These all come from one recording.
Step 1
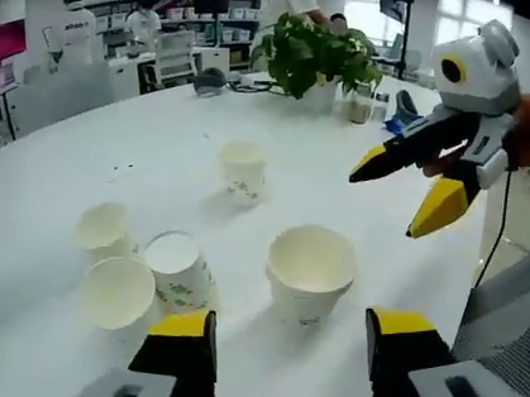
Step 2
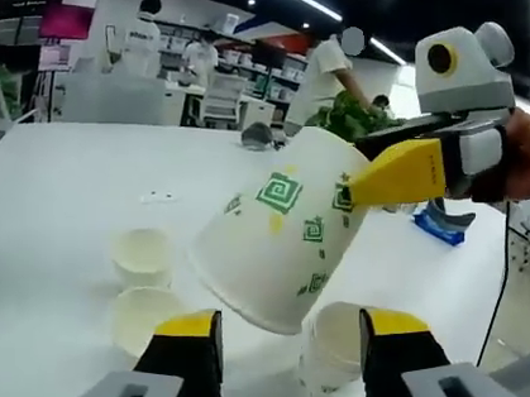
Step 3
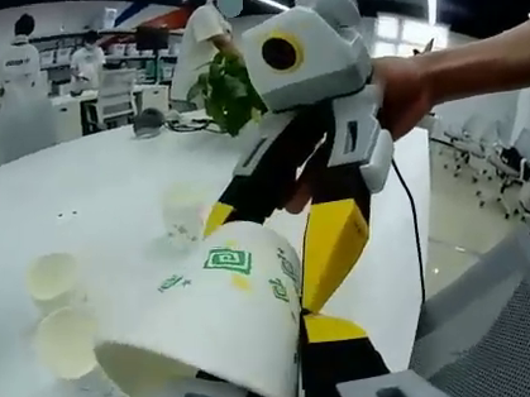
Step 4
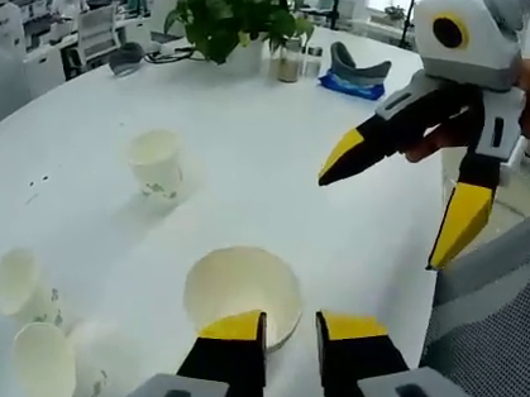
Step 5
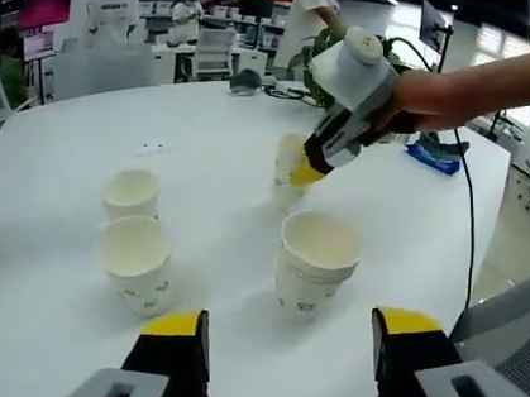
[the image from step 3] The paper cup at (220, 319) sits 70 mm from the camera.
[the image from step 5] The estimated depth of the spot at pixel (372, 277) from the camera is 324 mm.
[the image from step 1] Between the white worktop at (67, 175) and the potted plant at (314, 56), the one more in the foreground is the white worktop.
